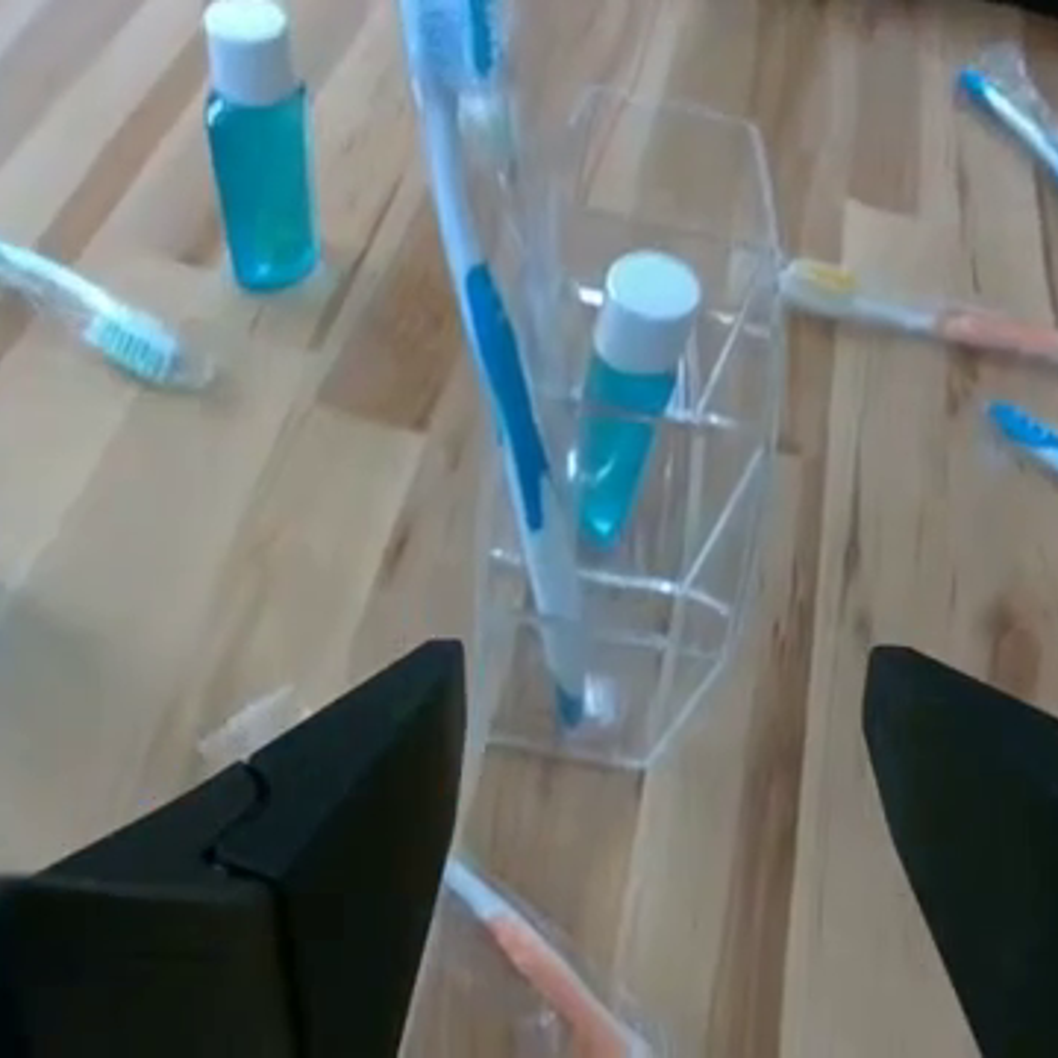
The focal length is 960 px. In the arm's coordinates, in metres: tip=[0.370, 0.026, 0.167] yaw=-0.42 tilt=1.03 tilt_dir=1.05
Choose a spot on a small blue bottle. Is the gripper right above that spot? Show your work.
Small blue bottle: at (627, 398)
Going straight down, the gripper lands at: (521, 1006)
Offset right in the image: about 0.011 m
Offset up in the image: about 0.122 m
Image right, in the arm's axes = (cos(yaw), sin(yaw)) = (cos(-0.42), sin(-0.42)) = (0.913, -0.408)
Image up, in the arm's axes = (-sin(yaw), cos(yaw)) = (0.408, 0.913)
Move = offset right * image right + offset up * image up = 0.011 * (0.913, -0.408) + 0.122 * (0.408, 0.913) = (0.060, 0.107) m
New position = tip + move = (0.370, 0.026) + (0.060, 0.107) = (0.430, 0.133) m
Length of the move = sqrt(0.060^2 + 0.107^2) = 0.123 m
Lined up (within 0.02 m)? 0.123 >= 0.02, so no
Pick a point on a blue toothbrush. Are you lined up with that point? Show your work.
Blue toothbrush: at (492, 351)
Going straight down, the gripper lands at: (521, 1006)
Offset right in the image: about -0.024 m
Offset up in the image: about 0.104 m
Image right, in the arm's axes = (cos(yaw), sin(yaw)) = (cos(-0.42), sin(-0.42)) = (0.913, -0.408)
Image up, in the arm's axes = (-sin(yaw), cos(yaw)) = (0.408, 0.913)
Move = offset right * image right + offset up * image up = -0.024 * (0.913, -0.408) + 0.104 * (0.408, 0.913) = (0.021, 0.105) m
New position = tip + move = (0.370, 0.026) + (0.021, 0.105) = (0.391, 0.131) m
Length of the move = sqrt(0.021^2 + 0.105^2) = 0.107 m
Lined up (within 0.02 m)? 0.107 >= 0.02, so no
